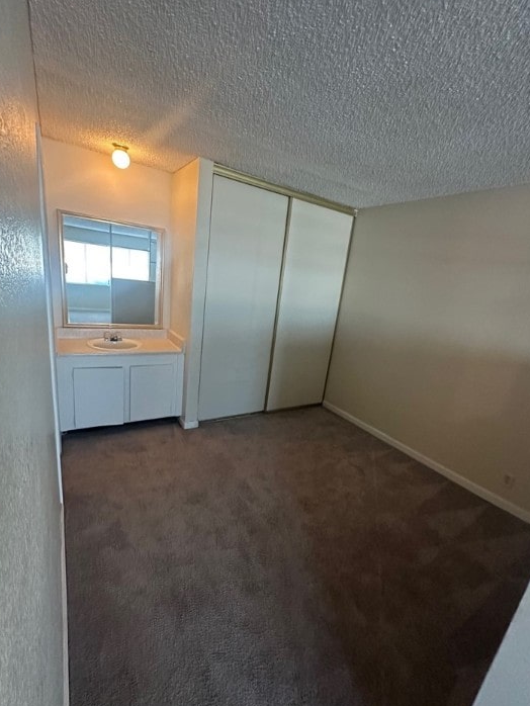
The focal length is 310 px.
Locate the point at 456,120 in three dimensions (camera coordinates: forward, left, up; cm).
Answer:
(167, -98, 119)

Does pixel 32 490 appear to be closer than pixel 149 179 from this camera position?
Yes

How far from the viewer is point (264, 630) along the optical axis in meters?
1.34

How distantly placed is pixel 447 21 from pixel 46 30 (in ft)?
5.10

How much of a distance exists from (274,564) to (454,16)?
7.95 ft

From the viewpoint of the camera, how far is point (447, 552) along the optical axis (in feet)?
6.33

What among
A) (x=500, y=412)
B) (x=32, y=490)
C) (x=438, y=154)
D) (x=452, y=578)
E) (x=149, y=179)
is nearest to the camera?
(x=32, y=490)

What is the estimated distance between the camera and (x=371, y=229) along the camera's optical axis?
3435 mm

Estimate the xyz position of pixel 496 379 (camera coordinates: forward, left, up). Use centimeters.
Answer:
(248, -181, -22)

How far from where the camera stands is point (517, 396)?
2.37m

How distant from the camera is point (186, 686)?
112 cm

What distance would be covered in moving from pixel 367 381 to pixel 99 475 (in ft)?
8.91

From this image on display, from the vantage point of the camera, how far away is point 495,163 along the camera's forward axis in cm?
210

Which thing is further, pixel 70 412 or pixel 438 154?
pixel 70 412

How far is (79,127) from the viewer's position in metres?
2.22

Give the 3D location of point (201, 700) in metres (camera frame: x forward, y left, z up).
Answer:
(1.09, 0.23, -1.26)

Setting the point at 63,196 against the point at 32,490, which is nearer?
the point at 32,490

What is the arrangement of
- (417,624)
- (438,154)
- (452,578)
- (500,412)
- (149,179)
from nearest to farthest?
(417,624) → (452,578) → (438,154) → (500,412) → (149,179)

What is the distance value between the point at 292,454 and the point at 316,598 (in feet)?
4.37

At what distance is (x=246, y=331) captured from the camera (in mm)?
3188

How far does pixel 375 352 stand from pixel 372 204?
1555 millimetres

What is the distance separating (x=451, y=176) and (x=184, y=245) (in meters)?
2.19

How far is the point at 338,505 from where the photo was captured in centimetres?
223
